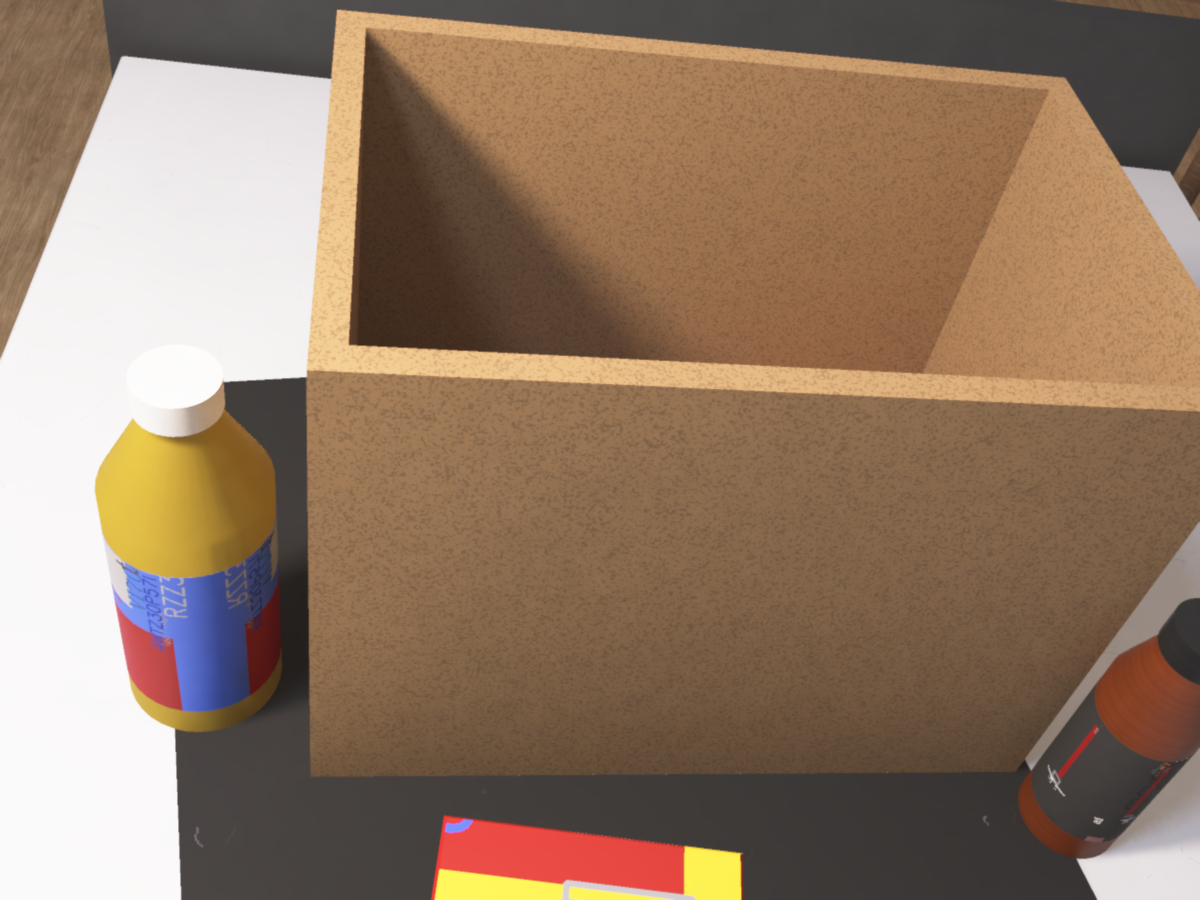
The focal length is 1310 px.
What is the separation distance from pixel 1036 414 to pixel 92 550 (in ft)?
1.319

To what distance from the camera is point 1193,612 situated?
47.2 centimetres

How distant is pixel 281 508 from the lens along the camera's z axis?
60.9 cm

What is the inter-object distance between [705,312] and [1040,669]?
0.716ft

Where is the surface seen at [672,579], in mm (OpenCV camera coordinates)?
(25, 44, 447)

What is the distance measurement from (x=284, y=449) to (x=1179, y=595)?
45.1cm

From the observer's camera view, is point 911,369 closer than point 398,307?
No

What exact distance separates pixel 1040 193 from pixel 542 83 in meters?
0.211

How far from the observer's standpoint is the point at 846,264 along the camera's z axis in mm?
599

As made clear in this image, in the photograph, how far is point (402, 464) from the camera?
0.393m

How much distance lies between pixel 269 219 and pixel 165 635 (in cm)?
34.5

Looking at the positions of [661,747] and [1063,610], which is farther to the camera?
[661,747]

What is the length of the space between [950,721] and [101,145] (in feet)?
1.910

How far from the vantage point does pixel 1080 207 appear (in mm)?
514

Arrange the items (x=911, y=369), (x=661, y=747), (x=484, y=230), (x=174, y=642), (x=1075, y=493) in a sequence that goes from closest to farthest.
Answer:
(x=1075, y=493) → (x=174, y=642) → (x=661, y=747) → (x=484, y=230) → (x=911, y=369)

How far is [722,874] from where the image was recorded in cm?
31.7

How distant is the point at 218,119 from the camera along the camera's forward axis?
0.817 meters

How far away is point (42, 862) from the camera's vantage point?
0.479 meters

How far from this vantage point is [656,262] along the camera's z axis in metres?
0.588

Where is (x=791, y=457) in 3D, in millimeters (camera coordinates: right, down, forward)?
(59, 2, 407)

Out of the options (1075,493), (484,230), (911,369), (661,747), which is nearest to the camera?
(1075,493)

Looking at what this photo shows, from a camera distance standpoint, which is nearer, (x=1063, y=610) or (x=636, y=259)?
(x=1063, y=610)

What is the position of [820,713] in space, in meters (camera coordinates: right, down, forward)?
(0.087, 0.104, 0.520)
